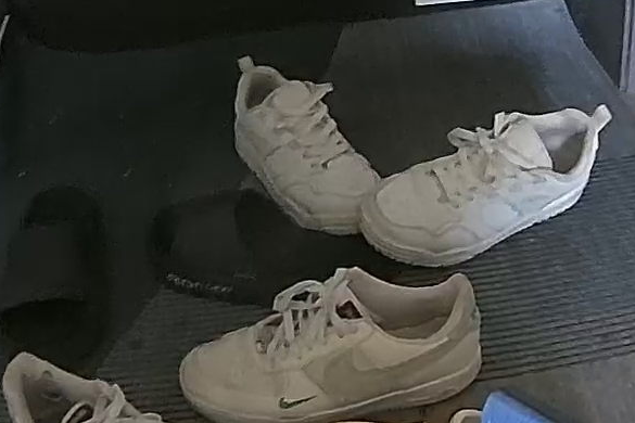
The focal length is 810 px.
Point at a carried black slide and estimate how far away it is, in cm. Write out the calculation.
Position in the image: (52, 310)
Edges: (3, 270), (109, 284)
Size in pixels = √((109 − 3)² + (284 − 270)²) = 107 px
Physical size ≈ 12.4 cm
Distance from the camera = focal length × physical size / size in pixels = 810 × 12.4 / 107 = 93.9 cm
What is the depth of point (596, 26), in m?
1.11
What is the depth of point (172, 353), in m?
0.84
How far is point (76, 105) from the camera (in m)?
1.24
